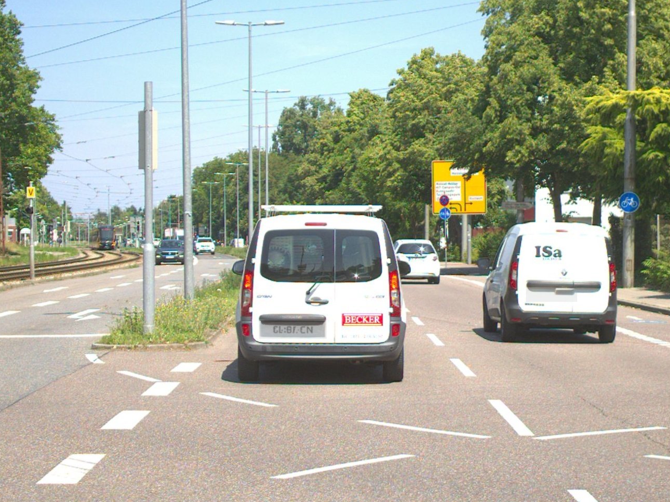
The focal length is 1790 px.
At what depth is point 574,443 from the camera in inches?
523

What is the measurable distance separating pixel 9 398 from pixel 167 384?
2.00 m

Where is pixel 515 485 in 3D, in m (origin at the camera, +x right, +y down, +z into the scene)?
(1.10, 1.42, 10.91)

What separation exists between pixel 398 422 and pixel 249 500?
4.54 m

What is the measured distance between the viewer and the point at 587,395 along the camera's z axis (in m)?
17.2

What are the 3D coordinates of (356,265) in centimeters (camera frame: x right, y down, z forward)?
(23, 16, 1966)

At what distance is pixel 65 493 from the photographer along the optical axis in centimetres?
1080

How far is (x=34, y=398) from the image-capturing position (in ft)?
54.4

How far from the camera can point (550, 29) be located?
79.2 meters

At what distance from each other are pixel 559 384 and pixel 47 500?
9240mm

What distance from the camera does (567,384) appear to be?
18.6 m

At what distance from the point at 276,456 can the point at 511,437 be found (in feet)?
7.00

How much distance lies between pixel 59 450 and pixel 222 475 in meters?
1.75

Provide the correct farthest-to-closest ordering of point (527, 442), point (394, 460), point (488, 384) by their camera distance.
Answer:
point (488, 384) → point (527, 442) → point (394, 460)

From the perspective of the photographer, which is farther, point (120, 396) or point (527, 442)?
point (120, 396)

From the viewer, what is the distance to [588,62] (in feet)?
259

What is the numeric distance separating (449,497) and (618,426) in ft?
14.0

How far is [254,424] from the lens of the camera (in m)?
14.4

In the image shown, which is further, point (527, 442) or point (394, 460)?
point (527, 442)

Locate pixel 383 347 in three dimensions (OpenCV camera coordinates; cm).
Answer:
(48, 95, 1772)

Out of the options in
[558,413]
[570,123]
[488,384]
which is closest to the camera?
[558,413]

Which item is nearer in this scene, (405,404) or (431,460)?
(431,460)

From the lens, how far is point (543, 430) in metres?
14.1
